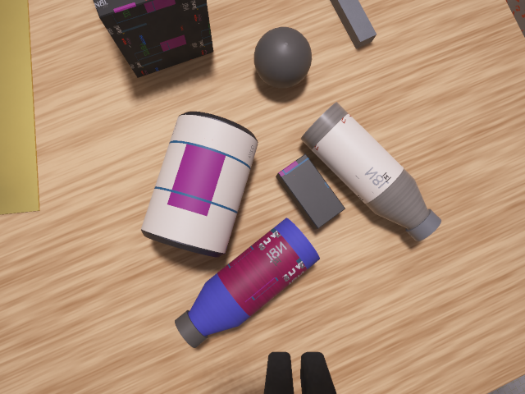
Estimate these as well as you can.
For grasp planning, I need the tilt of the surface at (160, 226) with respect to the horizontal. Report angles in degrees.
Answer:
27
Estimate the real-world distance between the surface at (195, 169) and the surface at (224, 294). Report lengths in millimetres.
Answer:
106
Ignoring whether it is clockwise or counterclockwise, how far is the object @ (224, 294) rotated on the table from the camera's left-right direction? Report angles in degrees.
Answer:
38
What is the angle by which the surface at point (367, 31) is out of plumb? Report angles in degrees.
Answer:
90
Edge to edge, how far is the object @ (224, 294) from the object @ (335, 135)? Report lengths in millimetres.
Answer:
63
